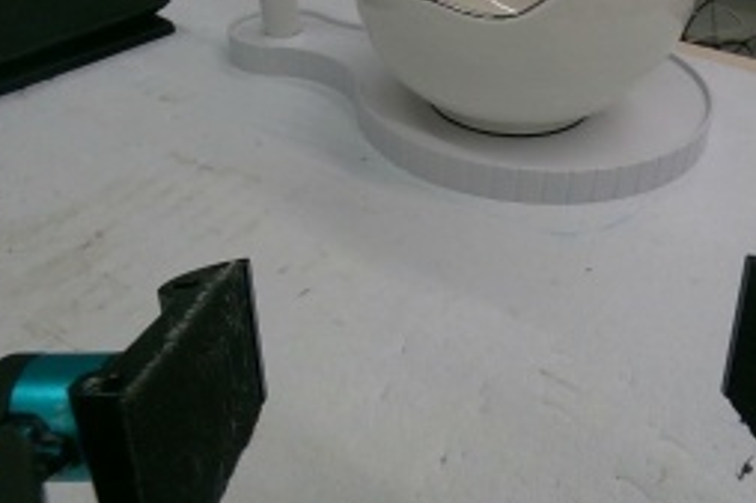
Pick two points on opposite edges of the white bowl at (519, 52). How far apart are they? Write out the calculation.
Real size: about 10.9 cm
Opposite edges: (379, 55), (668, 55)
Apparent size = 668 - 379 = 289 px
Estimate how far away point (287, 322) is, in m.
0.206
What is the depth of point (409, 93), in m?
0.294
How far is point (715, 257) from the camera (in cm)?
23.3
